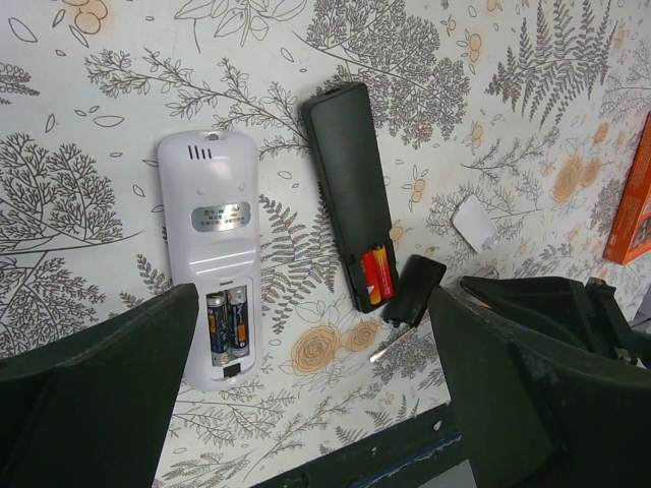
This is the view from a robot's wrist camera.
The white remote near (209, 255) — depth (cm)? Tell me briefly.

The white remote near (209, 255) is at a depth of 18.7 cm.

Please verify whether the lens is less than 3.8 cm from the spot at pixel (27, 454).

nope

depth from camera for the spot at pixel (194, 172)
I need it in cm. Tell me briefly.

The depth of the spot at pixel (194, 172) is 17.2 cm.

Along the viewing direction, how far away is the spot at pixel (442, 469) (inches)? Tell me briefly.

The spot at pixel (442, 469) appears at a camera distance of 18.6 in.

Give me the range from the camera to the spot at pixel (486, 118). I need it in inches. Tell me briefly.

The spot at pixel (486, 118) has a depth from the camera of 11.1 in.

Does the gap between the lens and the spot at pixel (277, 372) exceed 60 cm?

nope

